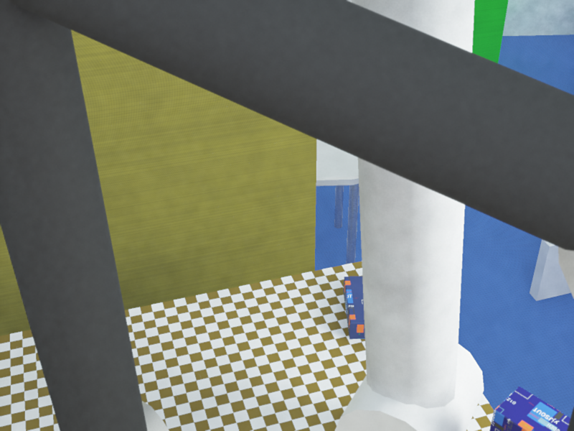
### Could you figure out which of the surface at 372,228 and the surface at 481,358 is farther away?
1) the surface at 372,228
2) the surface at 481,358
2

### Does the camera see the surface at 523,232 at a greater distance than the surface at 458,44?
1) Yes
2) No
1

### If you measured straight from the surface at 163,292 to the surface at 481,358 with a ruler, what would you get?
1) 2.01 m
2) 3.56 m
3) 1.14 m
3

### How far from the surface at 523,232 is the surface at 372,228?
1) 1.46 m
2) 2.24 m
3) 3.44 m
2

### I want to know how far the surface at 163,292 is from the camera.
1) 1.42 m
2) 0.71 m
1

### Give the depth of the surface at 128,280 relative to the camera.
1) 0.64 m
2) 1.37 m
2

